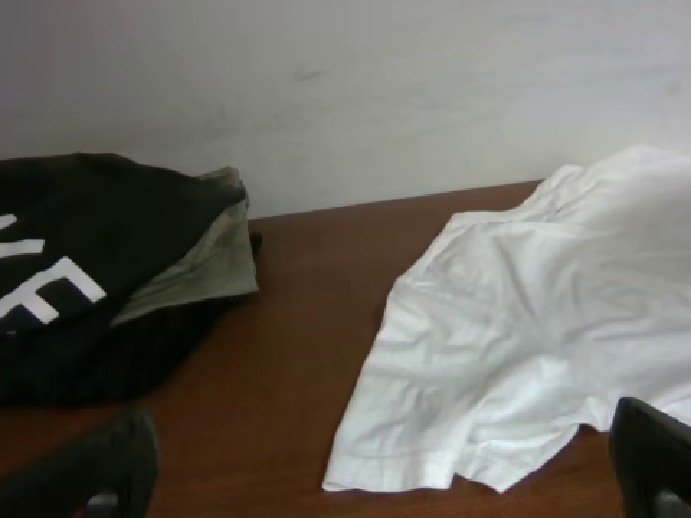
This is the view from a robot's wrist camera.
**Question:** Where does the white fabric at 649,288 sit, left or right, with respect to the gripper?
**Answer:** right

**Question:** How far does the hand need to go straight ahead to be even with the white fabric at 649,288 (centimetres)? No need to be exact. Digits only.
**Answer:** 28

